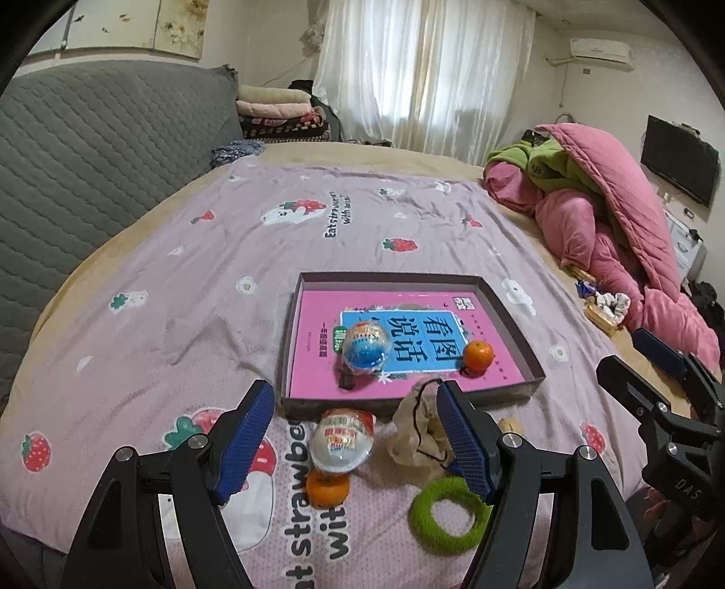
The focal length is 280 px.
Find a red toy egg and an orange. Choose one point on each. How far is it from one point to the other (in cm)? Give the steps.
Red toy egg: pixel (345, 437), depth ≈ 20.5 cm
Orange: pixel (478, 356), depth ≈ 30.7 cm
Difference across the image ≈ 16.0 cm
Depth difference = 30.7 − 20.5 = 10.2 cm
Straight-line distance = √(difference across the image² + depth difference²) = √(16.0² + 10.2²) = 19.0 cm
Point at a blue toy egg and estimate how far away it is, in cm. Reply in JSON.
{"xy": [365, 348], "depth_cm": 28.7}
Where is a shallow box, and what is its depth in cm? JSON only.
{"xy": [521, 338], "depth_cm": 33.7}
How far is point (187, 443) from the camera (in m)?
0.069
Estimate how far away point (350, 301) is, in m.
0.422
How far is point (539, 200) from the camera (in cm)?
80.9
